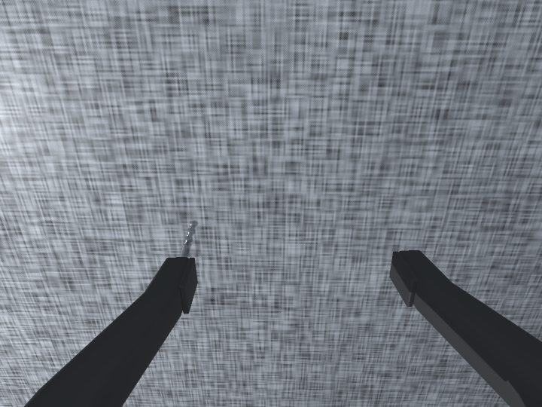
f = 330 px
[request] Camera-to-surface at 11,393 range? Use mm. Roughly is fine. Digits only.
[reply] 450
[request] What distance is the surface at 531,179 from the camera at? Use mm. Roughly is fine. Digits only.
[reply] 310
[request] Compute the depth of the surface at 83,16 in camera coordinates. Use mm. Roughly is fine. Digits only.
[reply] 259
[request] Range to the surface at 452,74? Use mm. Roughly is fine. Digits only.
[reply] 273
